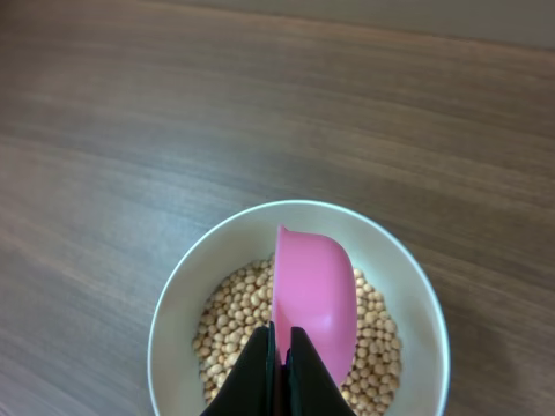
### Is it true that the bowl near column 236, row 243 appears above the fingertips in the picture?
Yes.

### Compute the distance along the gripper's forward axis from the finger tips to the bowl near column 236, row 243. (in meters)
0.15 meters in the pointing direction.

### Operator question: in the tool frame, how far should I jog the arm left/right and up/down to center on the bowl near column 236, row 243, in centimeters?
It's 3 centimeters left and 6 centimeters down in the gripper's frame.

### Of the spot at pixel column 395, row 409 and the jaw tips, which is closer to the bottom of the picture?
The spot at pixel column 395, row 409 is closer to the bottom edge than the jaw tips.

